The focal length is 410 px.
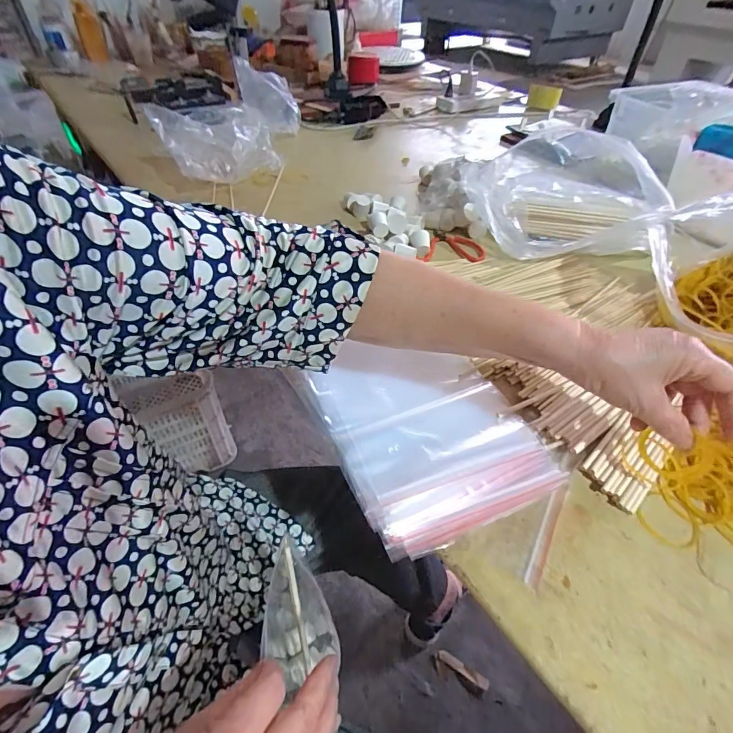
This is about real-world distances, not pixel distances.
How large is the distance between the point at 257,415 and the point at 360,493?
997 millimetres

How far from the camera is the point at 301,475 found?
0.653m

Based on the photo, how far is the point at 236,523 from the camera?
0.526 metres

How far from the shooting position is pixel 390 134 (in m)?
1.008

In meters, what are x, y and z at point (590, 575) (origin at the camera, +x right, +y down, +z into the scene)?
(0.171, 0.160, 0.317)

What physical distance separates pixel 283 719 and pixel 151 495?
0.166 m

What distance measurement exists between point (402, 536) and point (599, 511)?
173mm

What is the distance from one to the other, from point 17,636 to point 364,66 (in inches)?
55.82

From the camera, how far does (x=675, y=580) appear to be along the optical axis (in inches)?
12.38

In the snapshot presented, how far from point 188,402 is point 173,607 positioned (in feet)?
2.215

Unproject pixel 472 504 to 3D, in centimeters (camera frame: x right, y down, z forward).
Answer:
(9.0, 11.7, 34.9)

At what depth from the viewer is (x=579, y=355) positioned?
0.298 metres

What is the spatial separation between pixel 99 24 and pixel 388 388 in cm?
138.3

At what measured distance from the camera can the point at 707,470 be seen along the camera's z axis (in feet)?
1.189

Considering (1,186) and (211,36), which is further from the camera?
(211,36)

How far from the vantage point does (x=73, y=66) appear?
1122 mm

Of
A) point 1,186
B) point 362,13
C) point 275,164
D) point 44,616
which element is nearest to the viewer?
point 1,186

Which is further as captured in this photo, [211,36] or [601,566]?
[211,36]

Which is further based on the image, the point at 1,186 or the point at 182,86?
the point at 182,86

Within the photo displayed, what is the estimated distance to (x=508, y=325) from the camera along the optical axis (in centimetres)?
31.0

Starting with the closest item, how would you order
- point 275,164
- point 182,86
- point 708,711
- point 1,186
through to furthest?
point 1,186 → point 708,711 → point 275,164 → point 182,86

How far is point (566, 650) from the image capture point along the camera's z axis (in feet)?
0.931

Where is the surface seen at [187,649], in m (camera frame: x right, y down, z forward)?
(-0.150, 0.236, 0.345)
